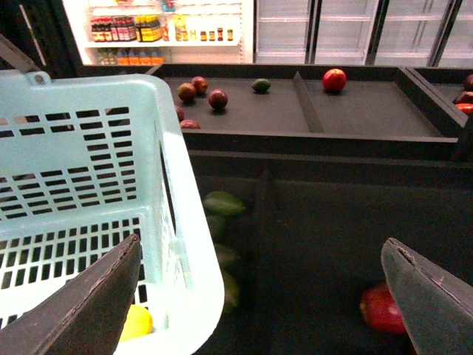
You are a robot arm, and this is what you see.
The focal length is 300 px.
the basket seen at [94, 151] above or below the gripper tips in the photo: Above
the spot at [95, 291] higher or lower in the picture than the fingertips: Lower
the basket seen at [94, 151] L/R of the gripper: Left
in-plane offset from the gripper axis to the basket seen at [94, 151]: Left by 17.8 centimeters, down by 7.5 centimeters
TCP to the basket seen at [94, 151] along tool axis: 24.2 centimeters
